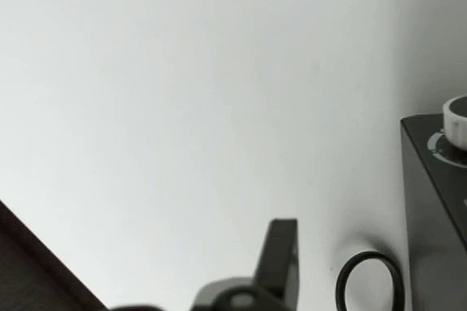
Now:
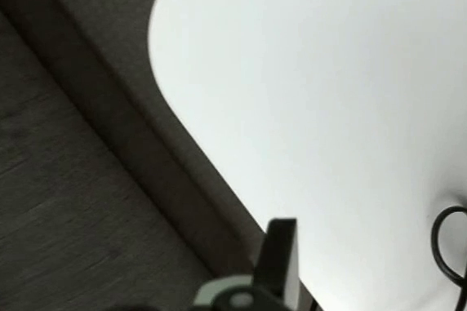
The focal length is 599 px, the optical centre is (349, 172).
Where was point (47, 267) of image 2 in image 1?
out of view
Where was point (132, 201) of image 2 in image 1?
out of view
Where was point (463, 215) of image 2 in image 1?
[377, 262]
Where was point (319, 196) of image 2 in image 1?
[179, 252]
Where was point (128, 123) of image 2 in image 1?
hidden
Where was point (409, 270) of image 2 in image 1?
out of view
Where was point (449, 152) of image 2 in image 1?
[350, 179]
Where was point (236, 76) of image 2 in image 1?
[37, 93]
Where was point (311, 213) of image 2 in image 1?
[171, 276]
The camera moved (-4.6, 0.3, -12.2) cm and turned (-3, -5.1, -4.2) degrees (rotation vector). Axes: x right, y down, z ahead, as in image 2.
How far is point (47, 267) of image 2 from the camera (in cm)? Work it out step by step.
Same point in image 1: out of view, so can't triangulate
Depth by eye ≈ 86.3 cm
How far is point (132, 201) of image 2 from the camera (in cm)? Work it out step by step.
Same point in image 1: out of view, so can't triangulate
Depth by eye ≈ 92.2 cm
